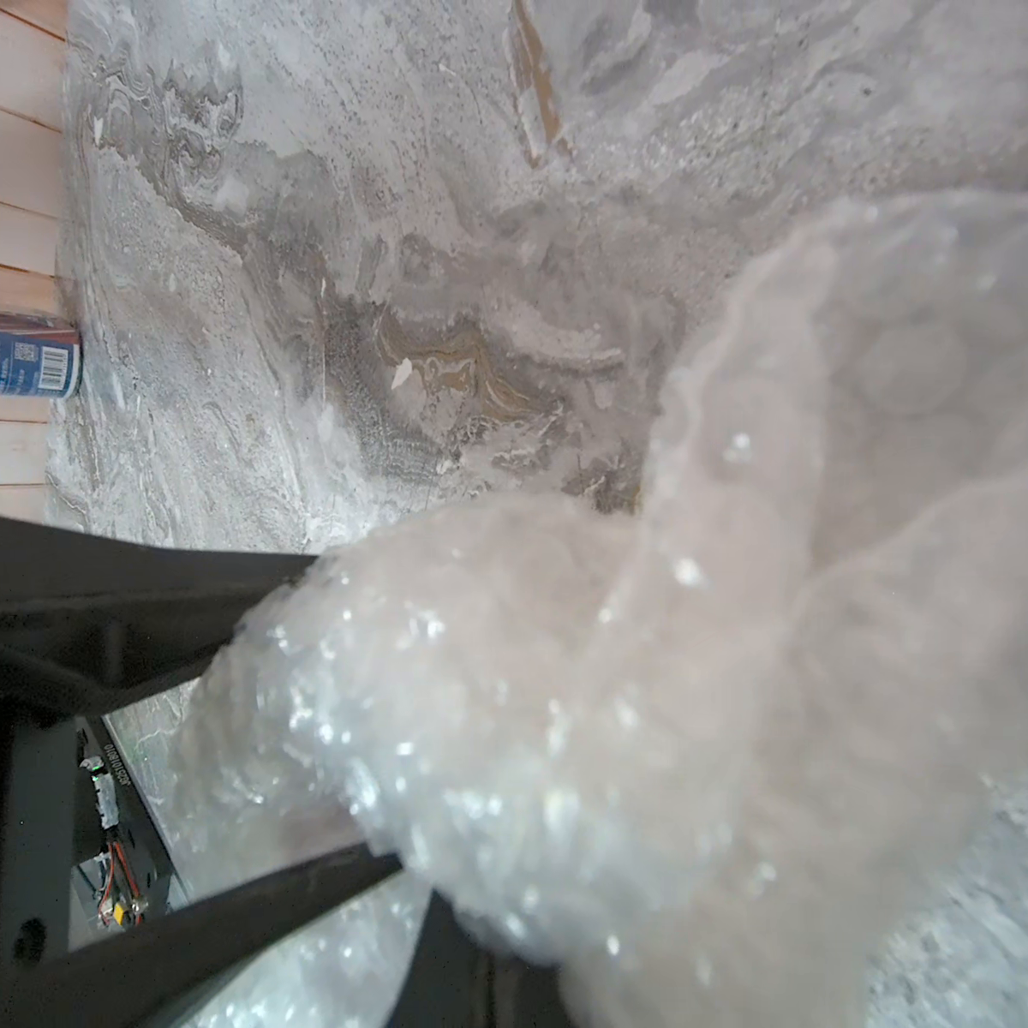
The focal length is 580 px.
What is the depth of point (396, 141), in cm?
20.6
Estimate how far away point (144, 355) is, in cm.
37.5
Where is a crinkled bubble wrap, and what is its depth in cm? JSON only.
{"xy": [943, 361], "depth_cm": 10.7}
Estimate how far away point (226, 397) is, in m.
0.30
